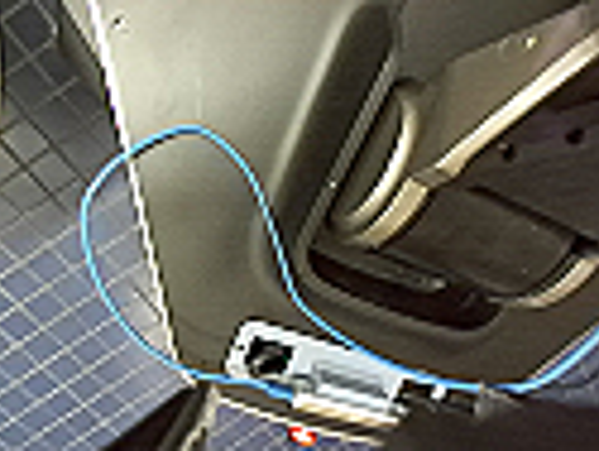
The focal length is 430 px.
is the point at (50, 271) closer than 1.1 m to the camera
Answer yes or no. Yes.
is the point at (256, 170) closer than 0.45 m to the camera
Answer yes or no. Yes.
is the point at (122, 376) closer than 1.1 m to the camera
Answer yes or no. Yes.
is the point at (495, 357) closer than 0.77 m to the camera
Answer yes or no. Yes.
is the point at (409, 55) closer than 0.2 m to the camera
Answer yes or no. No.
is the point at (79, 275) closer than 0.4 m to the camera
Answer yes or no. No.
